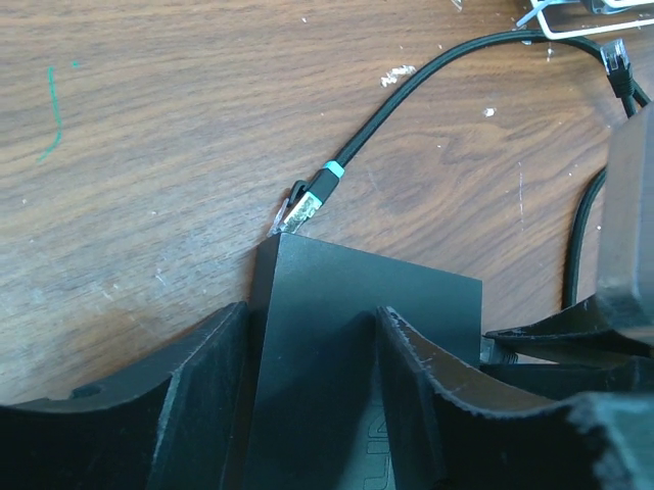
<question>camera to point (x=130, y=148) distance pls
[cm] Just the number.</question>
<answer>14.5</answer>
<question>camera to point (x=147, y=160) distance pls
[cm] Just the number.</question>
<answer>14.7</answer>
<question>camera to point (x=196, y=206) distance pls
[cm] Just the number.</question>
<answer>15.3</answer>
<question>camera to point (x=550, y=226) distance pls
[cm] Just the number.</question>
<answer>25.3</answer>
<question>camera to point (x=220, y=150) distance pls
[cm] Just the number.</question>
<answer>16.1</answer>
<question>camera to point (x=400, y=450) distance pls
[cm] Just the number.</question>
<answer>10.7</answer>
